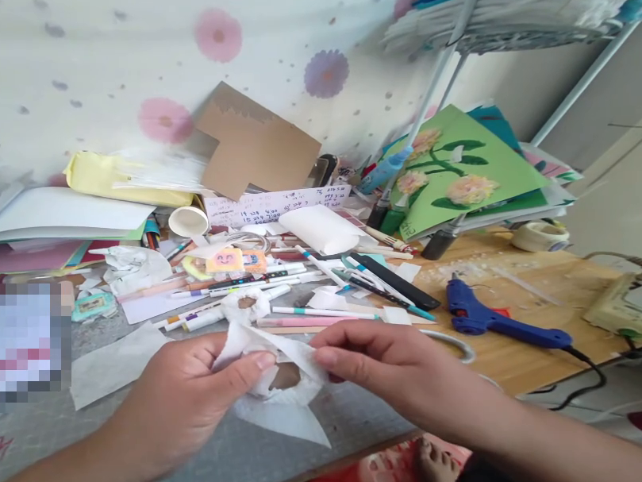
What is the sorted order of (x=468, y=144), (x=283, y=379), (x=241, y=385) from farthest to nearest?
1. (x=468, y=144)
2. (x=283, y=379)
3. (x=241, y=385)

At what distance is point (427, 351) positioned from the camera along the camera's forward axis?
158 mm

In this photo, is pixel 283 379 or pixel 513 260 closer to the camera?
pixel 283 379

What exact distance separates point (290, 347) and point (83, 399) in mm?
210

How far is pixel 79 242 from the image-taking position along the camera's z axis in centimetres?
34.3

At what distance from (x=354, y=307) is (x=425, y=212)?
278 mm

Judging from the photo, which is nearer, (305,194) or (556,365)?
(556,365)

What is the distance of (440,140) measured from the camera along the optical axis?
20.72 inches

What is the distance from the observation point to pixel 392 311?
345 mm

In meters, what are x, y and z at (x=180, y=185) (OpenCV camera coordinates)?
(-0.239, -0.127, 0.386)

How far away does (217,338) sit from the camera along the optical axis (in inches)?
6.03

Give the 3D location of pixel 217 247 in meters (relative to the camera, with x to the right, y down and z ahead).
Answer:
(-0.150, 0.012, 0.332)

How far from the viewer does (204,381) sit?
0.126m

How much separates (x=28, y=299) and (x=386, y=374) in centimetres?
39.5

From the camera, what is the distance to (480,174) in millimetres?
461

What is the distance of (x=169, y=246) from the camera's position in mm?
406

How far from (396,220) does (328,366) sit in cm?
43.2

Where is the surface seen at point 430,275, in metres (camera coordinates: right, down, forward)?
(0.168, 0.075, 0.443)

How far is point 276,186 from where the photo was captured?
501 mm

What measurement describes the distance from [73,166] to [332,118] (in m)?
0.519

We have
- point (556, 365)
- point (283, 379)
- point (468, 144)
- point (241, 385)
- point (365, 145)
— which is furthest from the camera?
point (365, 145)

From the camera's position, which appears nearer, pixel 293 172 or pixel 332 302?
pixel 332 302

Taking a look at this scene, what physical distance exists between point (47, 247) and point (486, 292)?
0.695 m
